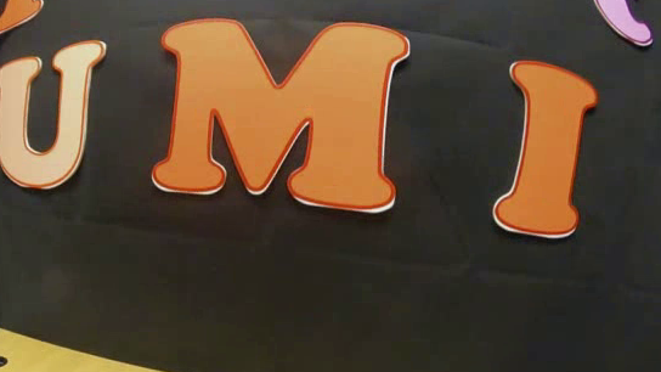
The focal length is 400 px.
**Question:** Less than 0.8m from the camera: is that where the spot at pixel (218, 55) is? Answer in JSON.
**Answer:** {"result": true}

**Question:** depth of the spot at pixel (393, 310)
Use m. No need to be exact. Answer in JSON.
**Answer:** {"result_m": 0.56}

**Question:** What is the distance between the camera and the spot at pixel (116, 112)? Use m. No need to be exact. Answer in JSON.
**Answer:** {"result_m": 0.52}

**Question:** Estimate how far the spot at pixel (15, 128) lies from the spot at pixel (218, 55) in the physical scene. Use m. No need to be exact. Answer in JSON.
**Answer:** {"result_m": 0.40}

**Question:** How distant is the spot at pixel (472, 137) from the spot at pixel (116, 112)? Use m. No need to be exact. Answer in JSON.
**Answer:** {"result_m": 0.52}

